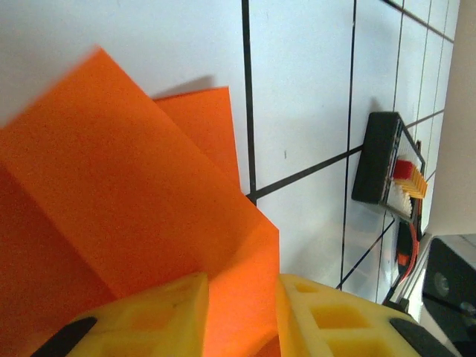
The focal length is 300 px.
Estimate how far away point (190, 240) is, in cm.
9.2
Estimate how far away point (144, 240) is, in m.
0.08
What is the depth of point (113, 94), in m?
0.07
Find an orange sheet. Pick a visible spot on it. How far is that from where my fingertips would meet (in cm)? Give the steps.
Where the fingertips would meet: pixel (241, 287), depth ≈ 9.4 cm
Orange sheet: pixel (149, 213), depth ≈ 8.2 cm
Ahead = object depth − fingertip depth = 8.2 − 9.4 = -1.2 cm
Right of the fingertips ≈ -2.6 cm
Down from the fingertips ≈ -2.5 cm
Distance = √(ahead² + right² + down²) = √((-1.2)² + (-2.6)² + (-2.5)²) = 3.8 cm
